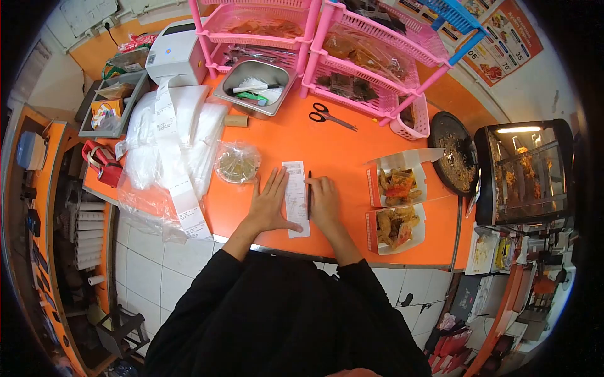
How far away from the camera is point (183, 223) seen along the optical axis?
0.397 m

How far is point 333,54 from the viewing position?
39.8cm

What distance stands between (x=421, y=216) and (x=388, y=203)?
0.120m

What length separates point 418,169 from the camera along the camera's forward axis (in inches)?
19.88

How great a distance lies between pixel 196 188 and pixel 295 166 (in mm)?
261

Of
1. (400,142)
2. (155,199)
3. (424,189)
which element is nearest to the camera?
(155,199)

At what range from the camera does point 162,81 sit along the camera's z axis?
1.312 feet

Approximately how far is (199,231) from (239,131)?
0.927 ft

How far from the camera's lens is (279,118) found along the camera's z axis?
0.520 meters

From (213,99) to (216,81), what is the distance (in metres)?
0.084

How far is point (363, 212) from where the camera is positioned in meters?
0.505

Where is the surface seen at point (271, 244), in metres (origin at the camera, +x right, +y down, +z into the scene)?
(-0.047, 0.142, 0.465)

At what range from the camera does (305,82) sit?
474 millimetres

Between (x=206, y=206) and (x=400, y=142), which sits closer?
(x=206, y=206)

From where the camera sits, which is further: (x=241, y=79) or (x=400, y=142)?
(x=400, y=142)

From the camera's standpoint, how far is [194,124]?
0.443m

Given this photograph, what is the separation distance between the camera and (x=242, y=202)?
1.547ft

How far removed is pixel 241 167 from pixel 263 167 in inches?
5.17

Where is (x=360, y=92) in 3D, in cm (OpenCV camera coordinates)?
(22.4, -30.8, 54.4)

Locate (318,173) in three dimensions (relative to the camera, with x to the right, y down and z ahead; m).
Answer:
(0.071, -0.038, 0.504)

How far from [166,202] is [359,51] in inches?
24.29

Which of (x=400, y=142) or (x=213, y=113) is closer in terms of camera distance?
(x=213, y=113)

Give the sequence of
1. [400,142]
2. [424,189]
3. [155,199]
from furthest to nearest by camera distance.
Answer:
[400,142], [424,189], [155,199]
